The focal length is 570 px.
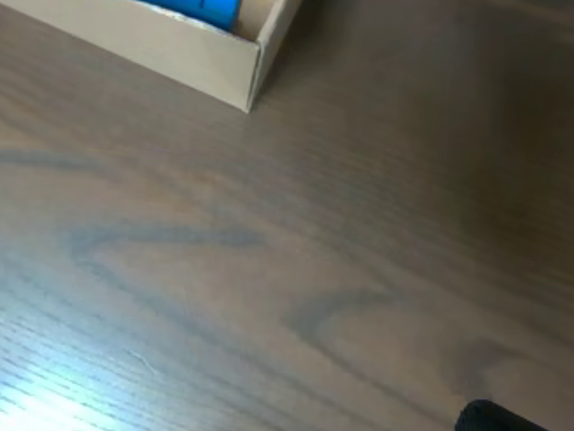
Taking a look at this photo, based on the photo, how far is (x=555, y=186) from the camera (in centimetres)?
36.3

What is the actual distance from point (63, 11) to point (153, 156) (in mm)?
94

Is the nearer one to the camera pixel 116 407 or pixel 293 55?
pixel 116 407

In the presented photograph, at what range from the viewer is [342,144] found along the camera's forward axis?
34.9cm

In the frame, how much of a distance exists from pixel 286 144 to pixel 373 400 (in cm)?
15.6

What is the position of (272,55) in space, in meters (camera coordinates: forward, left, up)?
(0.323, 0.010, 0.089)

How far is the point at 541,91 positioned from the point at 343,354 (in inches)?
7.60

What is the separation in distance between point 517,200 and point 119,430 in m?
0.266

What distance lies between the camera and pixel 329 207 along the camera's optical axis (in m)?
0.344

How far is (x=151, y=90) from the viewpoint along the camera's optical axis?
33.7cm

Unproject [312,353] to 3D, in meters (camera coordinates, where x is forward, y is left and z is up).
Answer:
(0.334, -0.013, -0.079)

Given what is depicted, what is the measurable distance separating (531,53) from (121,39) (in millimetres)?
240

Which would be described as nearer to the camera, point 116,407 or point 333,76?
point 116,407

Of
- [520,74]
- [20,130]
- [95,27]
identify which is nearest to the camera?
[95,27]

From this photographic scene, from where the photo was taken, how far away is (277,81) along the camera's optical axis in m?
0.347

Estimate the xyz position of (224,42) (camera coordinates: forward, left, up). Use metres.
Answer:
(0.248, 0.028, 0.075)

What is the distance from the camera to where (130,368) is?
0.318 m

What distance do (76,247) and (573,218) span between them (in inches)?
11.40

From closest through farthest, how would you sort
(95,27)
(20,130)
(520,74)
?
(95,27) → (20,130) → (520,74)

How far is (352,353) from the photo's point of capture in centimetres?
33.7

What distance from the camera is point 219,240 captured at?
333 mm

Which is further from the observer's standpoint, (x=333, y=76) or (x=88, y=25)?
(x=333, y=76)

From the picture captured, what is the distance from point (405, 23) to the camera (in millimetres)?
361
